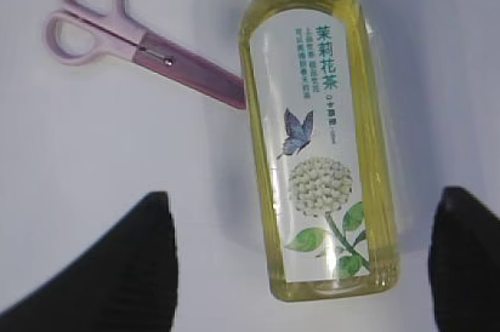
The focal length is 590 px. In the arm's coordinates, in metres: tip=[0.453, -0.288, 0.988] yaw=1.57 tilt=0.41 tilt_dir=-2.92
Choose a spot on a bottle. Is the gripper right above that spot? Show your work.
Bottle: at (310, 91)
Going straight down, the gripper lands at: (323, 132)
Offset right in the picture ≈ -0.006 m
Offset up in the picture ≈ 0.018 m
Picture right, in the arm's axes = (cos(yaw), sin(yaw)) = (cos(1.57), sin(1.57)) = (0.001, 1.000)
Picture up, in the arm's axes = (-sin(yaw), cos(yaw)) = (-1.000, 0.001)
Move = offset right × picture right + offset up × picture up = -0.006 × (0.001, 1.000) + 0.018 × (-1.000, 0.001) = (-0.018, -0.006) m
Goal = tip + move = (0.453, -0.288) + (-0.018, -0.006) = (0.435, -0.294) m
Distance to move = √((-0.018)² + (-0.006)²) = 0.019 m
Lined up (within 0.02 m)? 0.019 < 0.02, so yes
